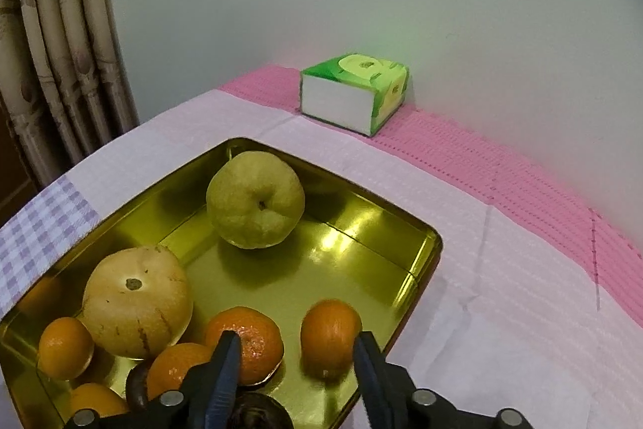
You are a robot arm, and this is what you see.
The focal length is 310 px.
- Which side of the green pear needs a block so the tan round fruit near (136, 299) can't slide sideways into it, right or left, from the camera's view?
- Left.
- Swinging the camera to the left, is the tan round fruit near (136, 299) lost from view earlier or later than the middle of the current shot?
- Later.
